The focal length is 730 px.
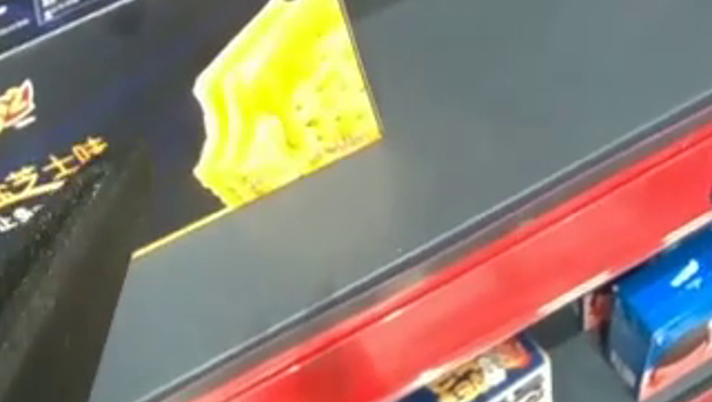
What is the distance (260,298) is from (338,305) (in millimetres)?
32

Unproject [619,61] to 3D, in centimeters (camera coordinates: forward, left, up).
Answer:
(30.4, -11.2, 5.9)

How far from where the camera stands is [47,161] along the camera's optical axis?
0.248 meters

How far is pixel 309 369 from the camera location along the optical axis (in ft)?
0.868

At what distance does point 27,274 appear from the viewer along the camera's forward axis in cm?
9.4

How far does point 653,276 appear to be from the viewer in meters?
0.549

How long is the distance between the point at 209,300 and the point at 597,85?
18.0 cm

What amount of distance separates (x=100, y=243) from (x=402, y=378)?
7.56 inches

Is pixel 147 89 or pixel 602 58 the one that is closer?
pixel 147 89

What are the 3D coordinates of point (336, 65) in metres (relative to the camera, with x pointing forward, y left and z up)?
(0.269, 0.007, 0.050)

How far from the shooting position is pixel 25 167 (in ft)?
0.806

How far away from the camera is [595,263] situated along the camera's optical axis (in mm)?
289

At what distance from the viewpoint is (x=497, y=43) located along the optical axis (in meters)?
0.326

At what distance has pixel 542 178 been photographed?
277 mm

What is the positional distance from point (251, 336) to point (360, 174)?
0.080 metres

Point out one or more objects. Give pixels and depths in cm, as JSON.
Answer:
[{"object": "dark blue cracker box", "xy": [109, 116], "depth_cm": 24.5}]

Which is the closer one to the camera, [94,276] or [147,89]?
[94,276]
